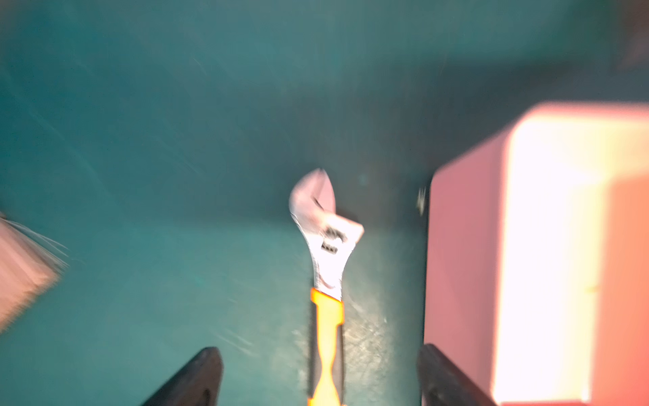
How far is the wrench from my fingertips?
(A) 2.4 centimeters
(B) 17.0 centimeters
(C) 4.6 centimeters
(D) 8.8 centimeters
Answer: (D) 8.8 centimeters
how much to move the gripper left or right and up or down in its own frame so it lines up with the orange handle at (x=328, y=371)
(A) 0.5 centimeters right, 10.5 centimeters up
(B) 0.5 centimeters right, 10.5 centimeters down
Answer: (B) 0.5 centimeters right, 10.5 centimeters down
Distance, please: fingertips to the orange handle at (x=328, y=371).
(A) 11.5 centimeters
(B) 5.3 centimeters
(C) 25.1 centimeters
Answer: (A) 11.5 centimeters
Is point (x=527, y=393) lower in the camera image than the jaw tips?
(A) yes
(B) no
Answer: (A) yes
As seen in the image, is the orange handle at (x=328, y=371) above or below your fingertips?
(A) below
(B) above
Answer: (A) below
